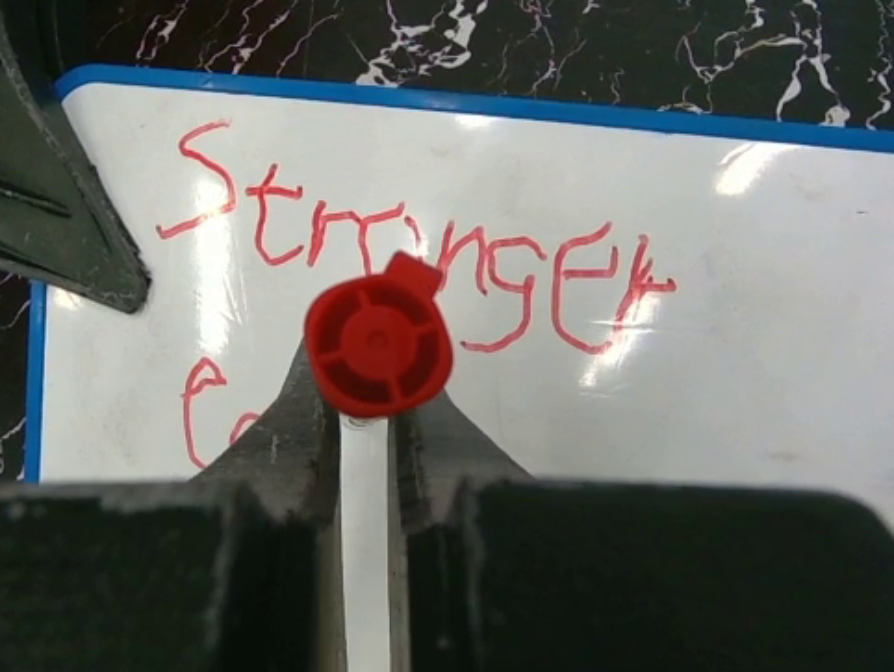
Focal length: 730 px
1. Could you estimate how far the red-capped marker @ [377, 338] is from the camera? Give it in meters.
Around 0.081 m.
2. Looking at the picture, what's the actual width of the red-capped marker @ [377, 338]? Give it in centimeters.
Around 1.6 cm.
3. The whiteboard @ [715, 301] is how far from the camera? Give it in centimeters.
Around 20.5 cm.
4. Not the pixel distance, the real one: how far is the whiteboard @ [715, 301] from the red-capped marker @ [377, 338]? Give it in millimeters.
Around 156 mm.
